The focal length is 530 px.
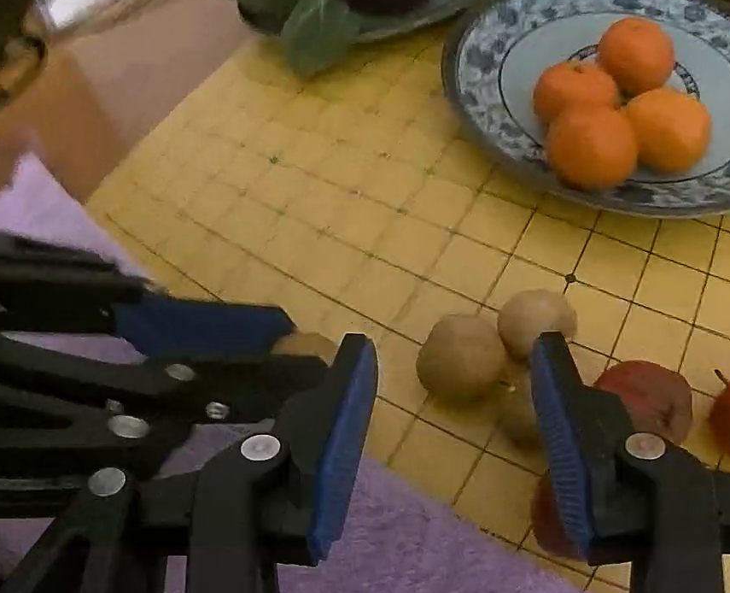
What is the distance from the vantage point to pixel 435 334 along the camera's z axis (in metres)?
0.153

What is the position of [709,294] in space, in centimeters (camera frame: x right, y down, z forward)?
(11.9, 0.3, 15.6)

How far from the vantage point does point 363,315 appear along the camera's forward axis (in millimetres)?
187

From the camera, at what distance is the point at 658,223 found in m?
0.174

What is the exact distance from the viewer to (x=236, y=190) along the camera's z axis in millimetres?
231

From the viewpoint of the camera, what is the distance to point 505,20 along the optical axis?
23.3cm

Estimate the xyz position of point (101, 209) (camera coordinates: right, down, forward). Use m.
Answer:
(-0.140, -0.039, 0.249)

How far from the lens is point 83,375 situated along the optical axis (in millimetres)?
102

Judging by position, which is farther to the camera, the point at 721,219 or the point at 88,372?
the point at 721,219

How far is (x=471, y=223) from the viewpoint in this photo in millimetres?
194

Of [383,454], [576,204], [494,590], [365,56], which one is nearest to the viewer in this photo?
[494,590]

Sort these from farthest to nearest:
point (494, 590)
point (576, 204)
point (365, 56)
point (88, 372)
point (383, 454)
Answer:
point (365, 56) → point (576, 204) → point (383, 454) → point (494, 590) → point (88, 372)

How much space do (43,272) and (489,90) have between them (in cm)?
19.2

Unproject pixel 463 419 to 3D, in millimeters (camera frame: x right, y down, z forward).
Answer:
(30, 39, 160)

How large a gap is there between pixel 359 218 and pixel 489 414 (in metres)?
0.093

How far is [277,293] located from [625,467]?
149 millimetres

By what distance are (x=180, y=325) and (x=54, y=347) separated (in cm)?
10.1

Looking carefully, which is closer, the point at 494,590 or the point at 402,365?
the point at 494,590

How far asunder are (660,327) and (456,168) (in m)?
0.103

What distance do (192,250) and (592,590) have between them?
19.7 cm

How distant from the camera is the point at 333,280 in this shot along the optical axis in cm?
19.7

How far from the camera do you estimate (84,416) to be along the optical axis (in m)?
0.091
